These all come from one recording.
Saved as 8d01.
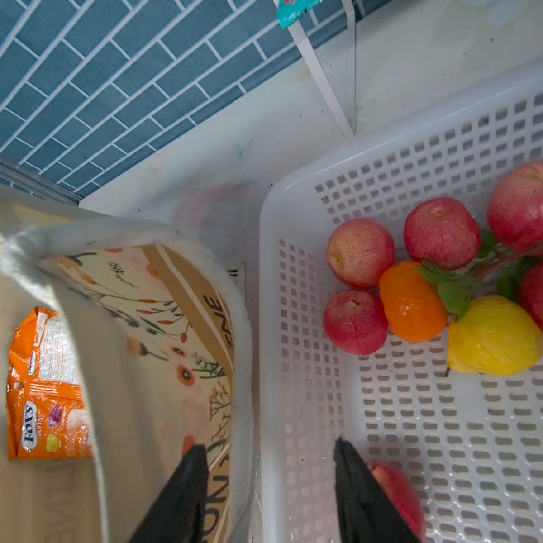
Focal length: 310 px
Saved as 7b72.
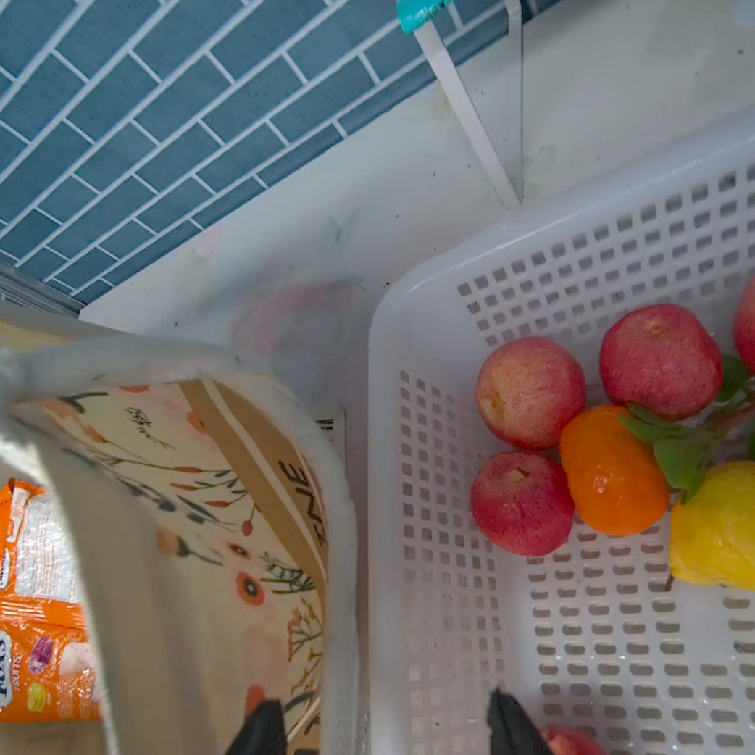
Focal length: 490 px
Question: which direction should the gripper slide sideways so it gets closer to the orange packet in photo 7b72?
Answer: left

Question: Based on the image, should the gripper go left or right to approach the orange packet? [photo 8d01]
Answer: left

